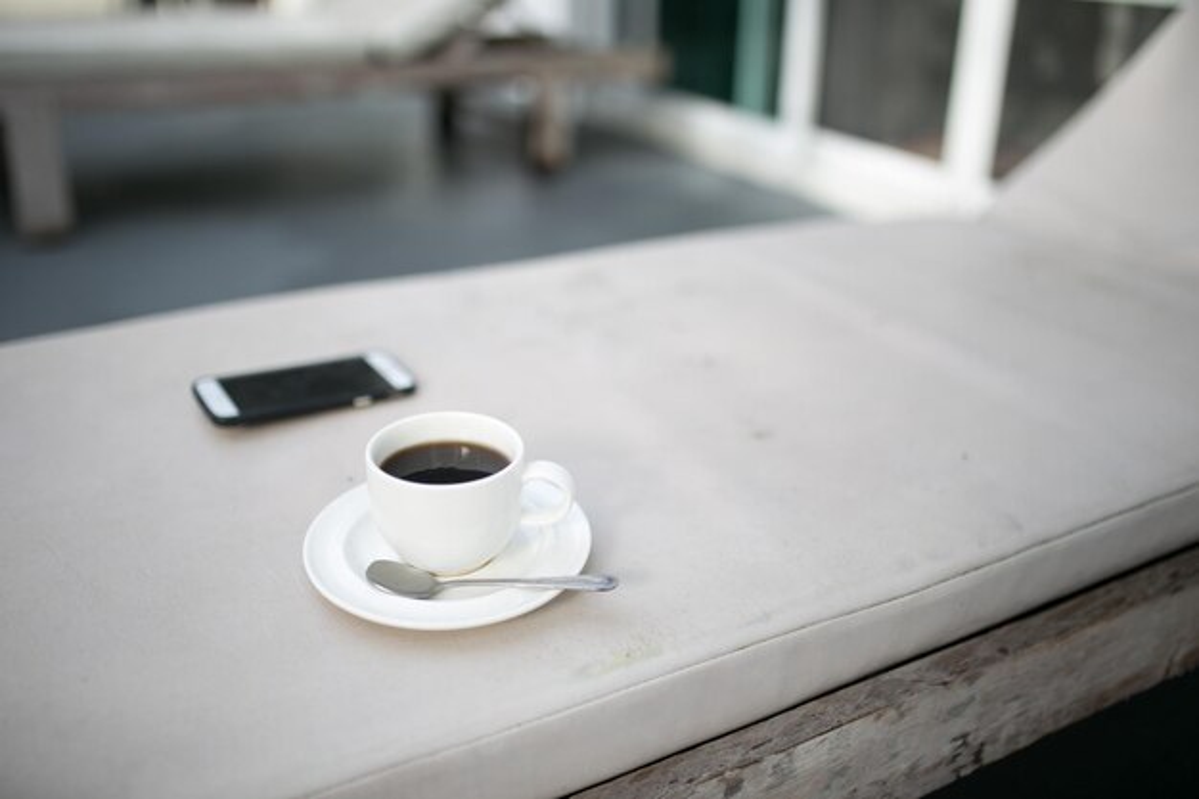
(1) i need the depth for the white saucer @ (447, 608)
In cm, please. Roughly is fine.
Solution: Roughly 86cm from the viewpoint.
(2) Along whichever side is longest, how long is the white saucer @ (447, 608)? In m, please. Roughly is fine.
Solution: I make the white saucer @ (447, 608) about 0.14m.
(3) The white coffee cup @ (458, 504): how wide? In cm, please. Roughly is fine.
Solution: Roughly 8cm.
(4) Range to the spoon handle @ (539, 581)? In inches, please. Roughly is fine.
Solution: About 34in.
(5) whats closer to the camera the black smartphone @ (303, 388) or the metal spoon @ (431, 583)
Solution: Going with the metal spoon.
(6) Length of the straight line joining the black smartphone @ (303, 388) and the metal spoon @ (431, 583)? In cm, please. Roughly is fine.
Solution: I'd say 28cm.
